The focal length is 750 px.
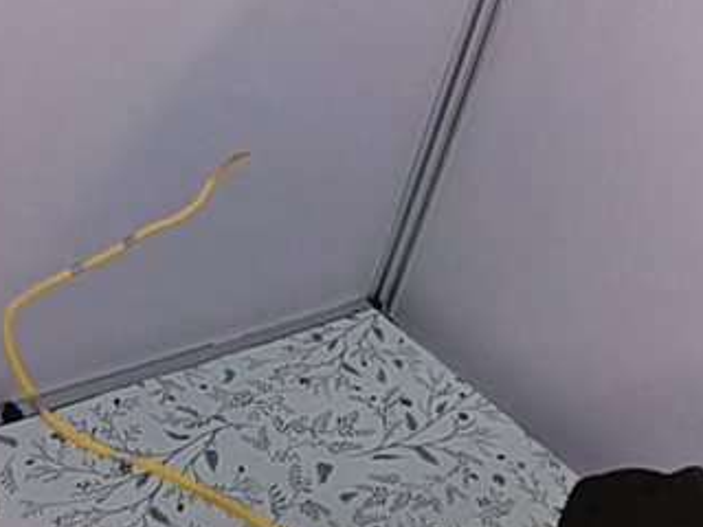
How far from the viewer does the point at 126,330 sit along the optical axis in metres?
0.79

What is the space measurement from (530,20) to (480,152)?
0.19 m

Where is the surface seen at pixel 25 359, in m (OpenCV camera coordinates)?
(-0.332, 0.097, 0.711)

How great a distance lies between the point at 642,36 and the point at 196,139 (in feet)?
1.65

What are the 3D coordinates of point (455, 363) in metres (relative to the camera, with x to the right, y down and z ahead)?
(0.149, 0.143, 1.056)

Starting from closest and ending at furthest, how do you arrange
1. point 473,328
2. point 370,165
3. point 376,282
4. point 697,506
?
point 697,506 < point 370,165 < point 473,328 < point 376,282

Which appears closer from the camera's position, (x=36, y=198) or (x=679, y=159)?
(x=36, y=198)

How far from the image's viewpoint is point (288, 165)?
0.84 metres

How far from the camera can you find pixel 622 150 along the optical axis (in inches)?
32.38

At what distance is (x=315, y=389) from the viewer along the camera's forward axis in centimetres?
87.4

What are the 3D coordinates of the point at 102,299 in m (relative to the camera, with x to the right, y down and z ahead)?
(-0.257, 0.037, 0.745)

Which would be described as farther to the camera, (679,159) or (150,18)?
(679,159)

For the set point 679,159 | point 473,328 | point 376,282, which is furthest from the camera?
point 376,282

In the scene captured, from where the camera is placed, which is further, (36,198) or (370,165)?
(370,165)

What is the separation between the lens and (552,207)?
90.3 centimetres

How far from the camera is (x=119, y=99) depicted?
24.82 inches

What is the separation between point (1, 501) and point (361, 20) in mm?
606

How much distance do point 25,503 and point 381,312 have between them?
24.46 inches

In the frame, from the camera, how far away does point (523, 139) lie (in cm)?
91.3

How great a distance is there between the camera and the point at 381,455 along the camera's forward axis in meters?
0.81

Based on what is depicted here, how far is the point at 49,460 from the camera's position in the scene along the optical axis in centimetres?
66.6

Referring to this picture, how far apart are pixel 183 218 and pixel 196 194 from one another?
1.23 inches

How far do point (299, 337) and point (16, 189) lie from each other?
443mm
